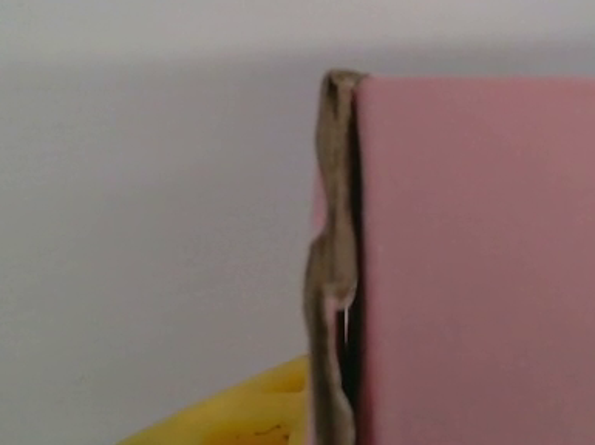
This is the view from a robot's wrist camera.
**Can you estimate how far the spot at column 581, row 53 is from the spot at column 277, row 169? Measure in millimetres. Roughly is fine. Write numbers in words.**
one hundred ninety-six millimetres

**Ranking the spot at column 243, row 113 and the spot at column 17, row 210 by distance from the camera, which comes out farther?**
the spot at column 243, row 113

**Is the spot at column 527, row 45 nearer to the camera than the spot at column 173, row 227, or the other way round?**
the spot at column 173, row 227

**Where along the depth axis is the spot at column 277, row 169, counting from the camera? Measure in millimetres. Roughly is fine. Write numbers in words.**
two hundred forty-four millimetres

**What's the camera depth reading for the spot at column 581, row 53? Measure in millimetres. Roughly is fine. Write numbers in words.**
three hundred twenty millimetres

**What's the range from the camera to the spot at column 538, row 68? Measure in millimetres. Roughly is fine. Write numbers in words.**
three hundred six millimetres

